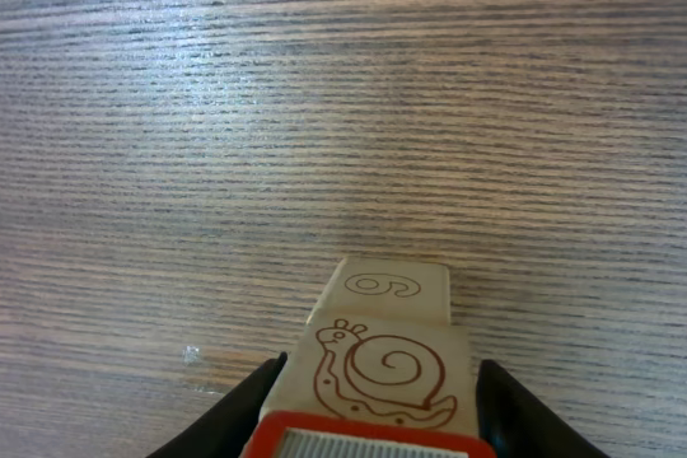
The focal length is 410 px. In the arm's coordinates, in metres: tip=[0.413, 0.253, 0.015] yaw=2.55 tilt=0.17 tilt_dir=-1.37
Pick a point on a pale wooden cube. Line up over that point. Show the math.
Pale wooden cube: at (375, 369)
Where the gripper would land: (392, 319)
Error right in the image ~ 0.002 m
Error up in the image ~ 0.020 m (measured parallel to the ground, though from here the point appears below the landing spot)
Image right, in the arm's axes = (cos(yaw), sin(yaw)) = (cos(2.55), sin(2.55)) = (-0.830, 0.558)
Image up, in the arm's axes = (-sin(yaw), cos(yaw)) = (-0.558, -0.830)
Move = error right * image right + error up * image up = 0.002 * (-0.830, 0.558) + 0.020 * (-0.558, -0.830) = (-0.013, -0.015) m
Target = tip + move = (0.413, 0.253) + (-0.013, -0.015) = (0.400, 0.238) m
Distance to move = sqrt((-0.013)**2 + (-0.015)**2) = 0.01985 m
Lined up already (within 0.02 m)? 0.01985 < 0.02, so yes
